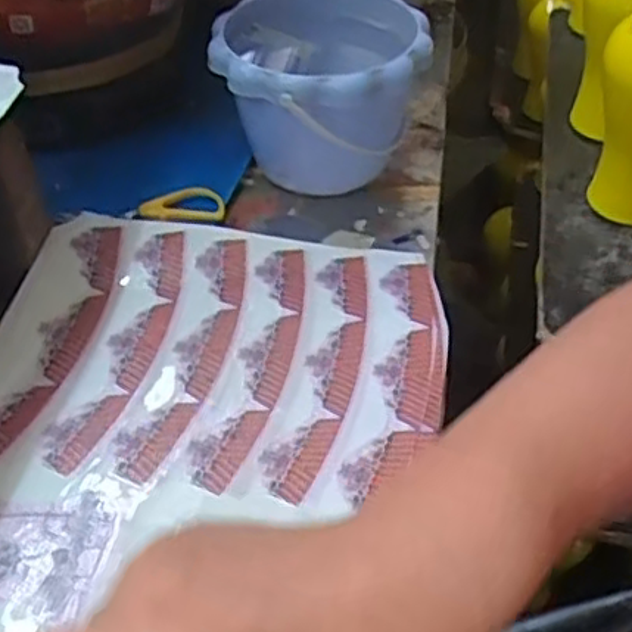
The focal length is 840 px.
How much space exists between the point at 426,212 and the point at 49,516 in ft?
1.172

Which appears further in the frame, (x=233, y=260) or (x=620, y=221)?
(x=620, y=221)

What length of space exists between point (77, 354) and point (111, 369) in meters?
0.030

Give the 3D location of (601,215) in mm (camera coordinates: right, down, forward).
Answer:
(263, -92, 773)

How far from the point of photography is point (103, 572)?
1.390 ft

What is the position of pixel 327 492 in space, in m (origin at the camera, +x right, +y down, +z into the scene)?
(0.006, 0.097, 0.457)

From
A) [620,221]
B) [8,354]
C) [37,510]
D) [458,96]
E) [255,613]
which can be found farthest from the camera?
[458,96]

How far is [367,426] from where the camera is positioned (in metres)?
0.493

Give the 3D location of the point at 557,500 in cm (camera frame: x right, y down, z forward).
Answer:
(7.7, 5.9, 26.5)

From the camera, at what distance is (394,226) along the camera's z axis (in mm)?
632

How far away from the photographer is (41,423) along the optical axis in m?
0.497

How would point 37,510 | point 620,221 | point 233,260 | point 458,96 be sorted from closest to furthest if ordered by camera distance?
point 37,510, point 233,260, point 620,221, point 458,96

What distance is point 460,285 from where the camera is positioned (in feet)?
4.038

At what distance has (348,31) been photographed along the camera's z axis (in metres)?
0.685

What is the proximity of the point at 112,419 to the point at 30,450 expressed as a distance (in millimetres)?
50

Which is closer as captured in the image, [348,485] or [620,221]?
[348,485]

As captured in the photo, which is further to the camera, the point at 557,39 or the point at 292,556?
the point at 557,39

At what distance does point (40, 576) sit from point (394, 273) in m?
0.306

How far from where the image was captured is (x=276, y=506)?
0.451 metres

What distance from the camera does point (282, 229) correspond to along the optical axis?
627mm

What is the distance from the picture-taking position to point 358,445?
1.585 ft

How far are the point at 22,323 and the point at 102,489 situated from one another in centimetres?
14.9

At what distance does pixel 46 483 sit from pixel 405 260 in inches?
11.36
